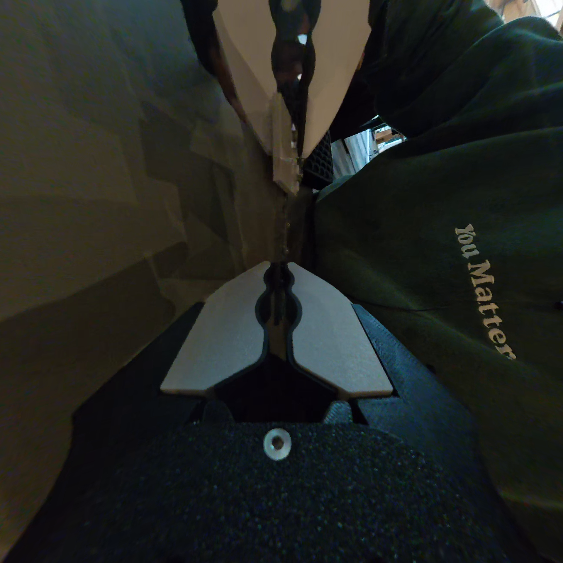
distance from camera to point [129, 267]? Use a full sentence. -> Seen from the camera, point [129, 267] lies at a depth of 13.0 centimetres.
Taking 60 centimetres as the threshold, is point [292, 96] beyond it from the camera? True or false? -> False
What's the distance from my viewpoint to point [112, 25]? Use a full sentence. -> Point [112, 25] is at a depth of 13.2 centimetres.
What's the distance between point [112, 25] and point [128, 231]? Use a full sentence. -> Measured point to point, point [112, 25] and point [128, 231] are 11.5 centimetres apart.
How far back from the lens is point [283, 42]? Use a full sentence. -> The camera sees point [283, 42] at a depth of 14.3 centimetres.
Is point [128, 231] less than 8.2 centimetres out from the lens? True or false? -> False
